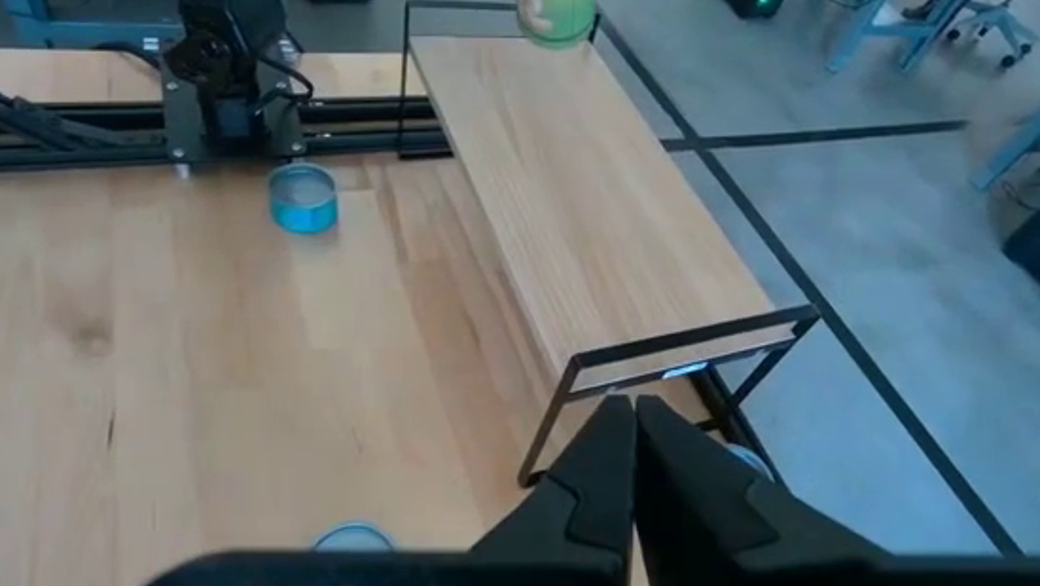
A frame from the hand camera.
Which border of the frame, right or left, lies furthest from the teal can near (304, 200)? right
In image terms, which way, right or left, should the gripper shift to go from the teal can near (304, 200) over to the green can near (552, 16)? right
